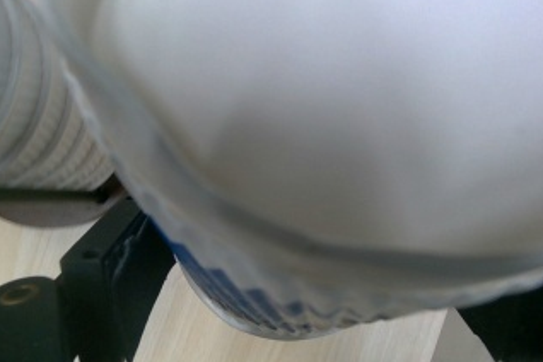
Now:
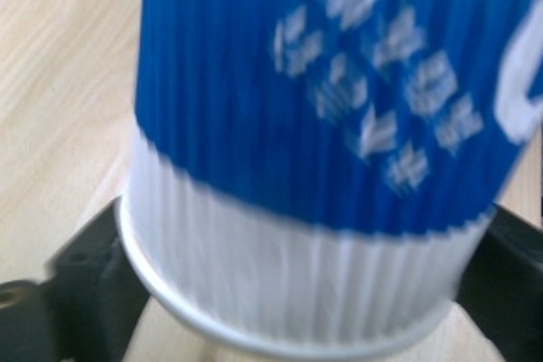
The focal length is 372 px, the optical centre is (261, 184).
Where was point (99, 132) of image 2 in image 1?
out of view
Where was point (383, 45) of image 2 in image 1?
out of view
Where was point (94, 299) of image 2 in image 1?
on the gripper
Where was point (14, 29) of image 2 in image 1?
out of view
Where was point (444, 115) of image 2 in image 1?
moved
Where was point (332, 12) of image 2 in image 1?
out of view
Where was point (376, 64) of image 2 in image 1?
out of view
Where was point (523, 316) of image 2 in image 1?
on the gripper
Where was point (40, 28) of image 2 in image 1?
out of view
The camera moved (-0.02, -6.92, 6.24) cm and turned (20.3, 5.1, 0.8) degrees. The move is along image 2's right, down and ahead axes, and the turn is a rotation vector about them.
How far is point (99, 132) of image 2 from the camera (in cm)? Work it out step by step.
Match in image 1: out of view, so can't triangulate
Depth by eye: about 19.2 cm
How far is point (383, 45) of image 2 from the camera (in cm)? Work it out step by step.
Match in image 1: out of view, so can't triangulate
Depth by eye: about 4.4 cm
